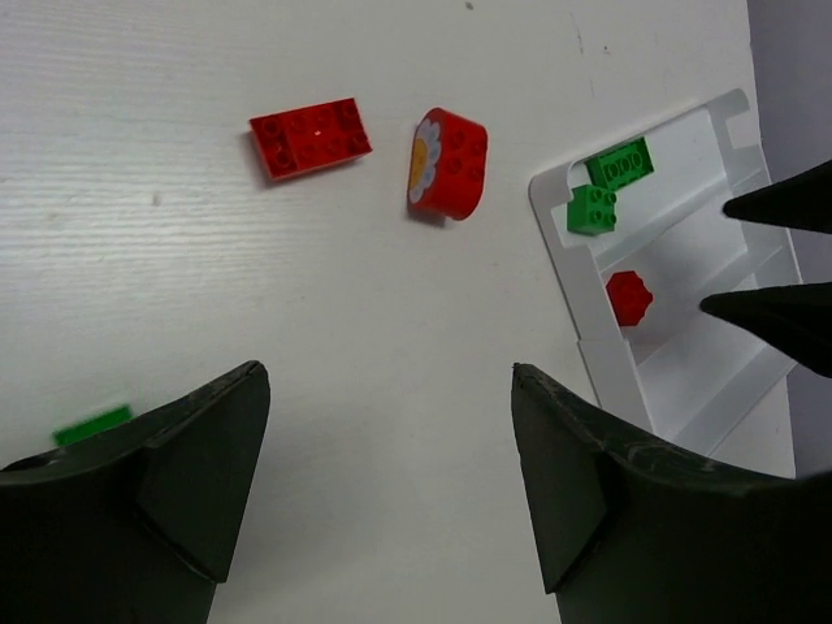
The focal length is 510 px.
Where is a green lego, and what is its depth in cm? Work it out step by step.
Location: (616, 168)
Edges: (613, 148), (627, 184)
Span in the image = sqrt((627 - 613)^2 + (184 - 148)^2) = 39 px
Actual span: about 3.2 cm
Depth = focal length * actual span / span in the image = 510 * 3.2 / 39 = 41.8 cm
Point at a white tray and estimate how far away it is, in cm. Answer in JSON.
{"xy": [683, 376], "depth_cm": 45.9}
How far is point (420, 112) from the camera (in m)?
0.331
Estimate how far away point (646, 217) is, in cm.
44.1
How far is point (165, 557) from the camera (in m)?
0.088
